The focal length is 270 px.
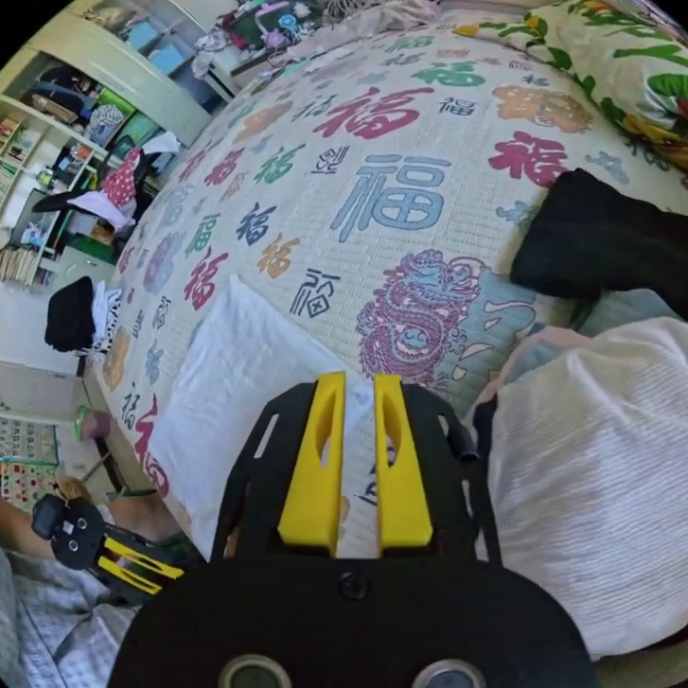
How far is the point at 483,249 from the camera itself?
22.0 centimetres

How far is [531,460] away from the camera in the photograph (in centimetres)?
8.3

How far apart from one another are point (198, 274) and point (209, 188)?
252 millimetres

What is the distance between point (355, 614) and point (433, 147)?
396 mm

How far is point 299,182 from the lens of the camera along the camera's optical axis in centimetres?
34.8

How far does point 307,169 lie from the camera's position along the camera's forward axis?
0.351 metres

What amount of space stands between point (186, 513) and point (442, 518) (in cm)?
39.9

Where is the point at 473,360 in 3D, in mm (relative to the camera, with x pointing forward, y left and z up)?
(203, -106, -11)

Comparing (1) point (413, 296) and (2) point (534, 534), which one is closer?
(2) point (534, 534)

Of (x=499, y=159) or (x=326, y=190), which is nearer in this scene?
(x=499, y=159)

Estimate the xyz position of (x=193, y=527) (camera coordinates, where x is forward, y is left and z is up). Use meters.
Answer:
(0.282, 0.219, -0.247)

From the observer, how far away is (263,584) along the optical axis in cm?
3.8

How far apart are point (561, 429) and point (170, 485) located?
1.523 feet

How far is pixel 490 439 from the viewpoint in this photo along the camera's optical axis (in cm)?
11.5

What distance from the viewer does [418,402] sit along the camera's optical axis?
0.096m

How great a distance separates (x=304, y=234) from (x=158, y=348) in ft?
1.057

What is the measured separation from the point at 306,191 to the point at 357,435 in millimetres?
317

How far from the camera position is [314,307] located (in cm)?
27.7

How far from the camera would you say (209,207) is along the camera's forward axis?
0.462m

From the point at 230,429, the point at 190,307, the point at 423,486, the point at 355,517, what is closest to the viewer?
the point at 423,486

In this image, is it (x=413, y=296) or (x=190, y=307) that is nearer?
(x=413, y=296)

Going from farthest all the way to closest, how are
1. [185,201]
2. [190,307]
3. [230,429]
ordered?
[185,201] → [190,307] → [230,429]

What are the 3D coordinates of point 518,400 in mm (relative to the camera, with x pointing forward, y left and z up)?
(105, -81, -24)
